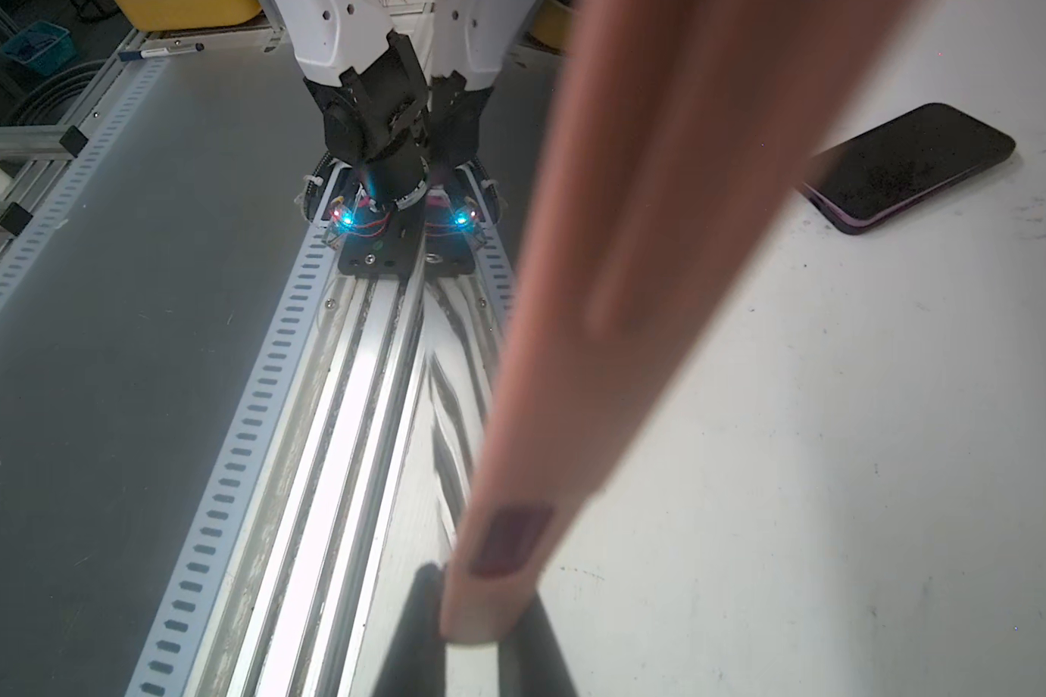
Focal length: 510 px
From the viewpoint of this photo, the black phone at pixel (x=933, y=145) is 394 mm away.
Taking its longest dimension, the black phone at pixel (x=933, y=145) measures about 143 mm.
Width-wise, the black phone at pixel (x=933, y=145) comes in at 69 mm.
